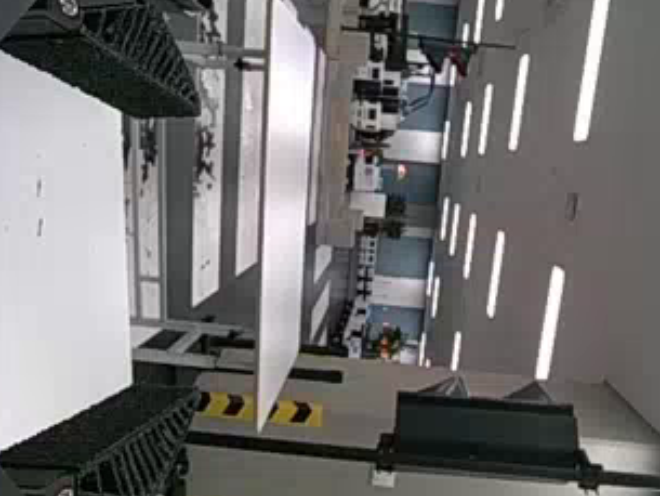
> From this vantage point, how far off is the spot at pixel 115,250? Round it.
Roughly 0.6 m.
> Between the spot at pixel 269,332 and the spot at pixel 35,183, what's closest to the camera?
The spot at pixel 35,183.
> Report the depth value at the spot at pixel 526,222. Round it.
Roughly 5.4 m.
